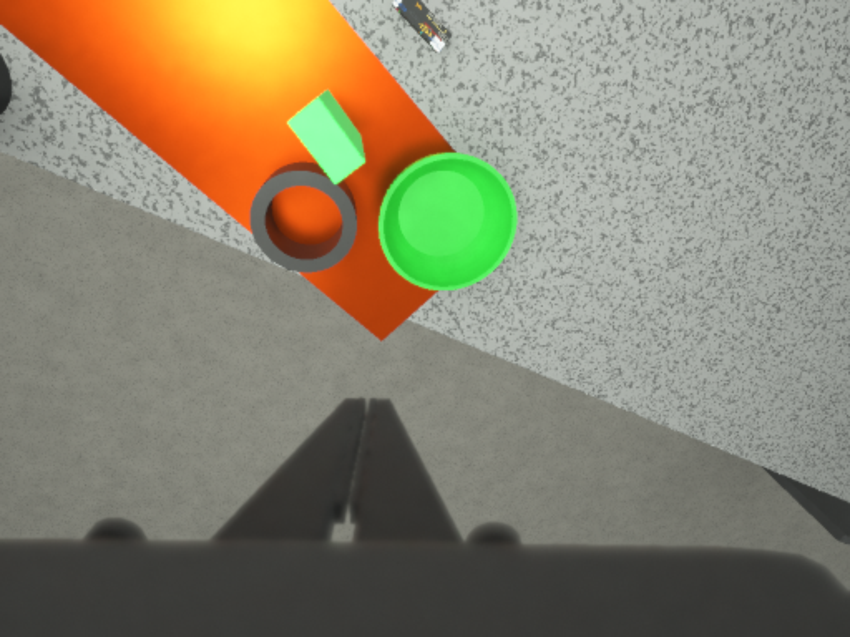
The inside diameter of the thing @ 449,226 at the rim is 13.7 cm.
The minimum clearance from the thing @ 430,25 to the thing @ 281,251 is 15.4 cm.
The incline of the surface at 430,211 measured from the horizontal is 0°.
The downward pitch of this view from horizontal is 61°.
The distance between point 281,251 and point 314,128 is 17.8 cm.
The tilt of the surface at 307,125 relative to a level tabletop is 0°.
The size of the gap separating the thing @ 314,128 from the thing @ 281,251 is 2.0 cm.
